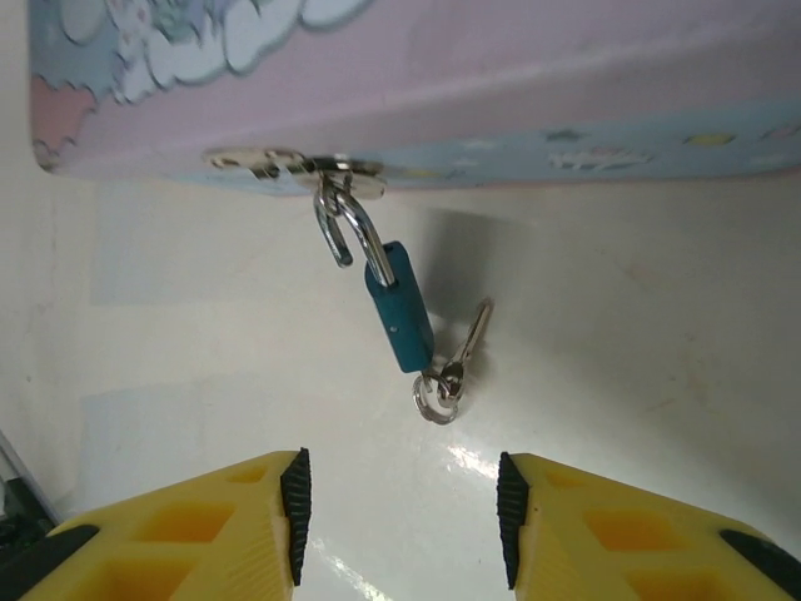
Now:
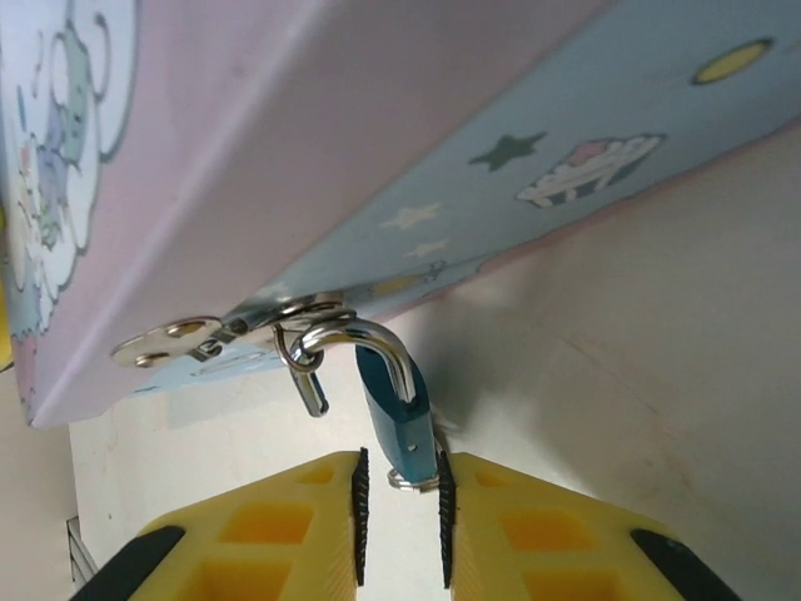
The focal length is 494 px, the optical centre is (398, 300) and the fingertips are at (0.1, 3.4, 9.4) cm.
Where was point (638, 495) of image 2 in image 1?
[655, 402]
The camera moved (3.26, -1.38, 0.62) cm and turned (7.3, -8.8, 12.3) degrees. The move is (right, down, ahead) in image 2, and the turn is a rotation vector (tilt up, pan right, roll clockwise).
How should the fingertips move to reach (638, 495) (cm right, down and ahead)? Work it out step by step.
Same point in image 1: (655, 402)
Lens distortion: small
Without the rotation = (655, 402) rotated by (-7.3, 8.8, -12.3) degrees = (796, 409)
Parallax in x = 796 - 638 = 158 px
Pixels from centre = 796 - 398 = 398 px
Depth = (focal length · move right - pixels from centre · move ahead) / parallax = (494 · 3.26 - 398 · 0.62) / 158 = (1610.44 - 246.76) / 158 = 1363.68 / 158 = 8.6 cm
Right of the camera = (x - centre x) · depth / focal length = (638 - 398) · 8.6 / 494 = 4.2 cm
Down from the camera = (y - centre y) · depth / focal length = (495 - 300) · 8.6 / 494 = 3.4 cm
Offset = (right, down, depth) - fingertips = (4.2, 3.4, 8.6) - (0.1, 3.4, 9.4) = (4.1, 0.0, -0.8) cm
Would closing now pinch that exact spot? maybe
